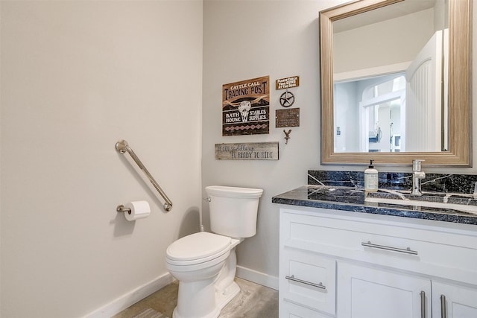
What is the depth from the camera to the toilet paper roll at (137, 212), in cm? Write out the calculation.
Edges: (124, 212), (150, 212)
Physical span parallel to the image plane ≈ 17.2 cm
Apparent span = 150 − 124 = 26 px
Focal length ≈ 230 px
Distance = focal length × physical span ÷ apparent span = 230 × 17.2 ÷ 26 = 152.2 cm
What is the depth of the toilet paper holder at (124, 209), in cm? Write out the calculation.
Edges: (116, 208), (131, 210)
Physical span parallel to the image plane ≈ 10.3 cm
Apparent span = √((131 − 116)² + (210 − 208)²) = 15 px
Distance = focal length × physical span ÷ apparent span = 230 × 10.3 ÷ 15 = 157.9 cm
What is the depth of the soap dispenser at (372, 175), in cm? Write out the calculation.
Edges: (371, 159), (371, 191)
Physical span parallel to the image plane ≈ 18.1 cm
Apparent span = 191 − 159 = 32 px
Distance = focal length × physical span ÷ apparent span = 230 × 18.1 ÷ 32 = 130.1 cm
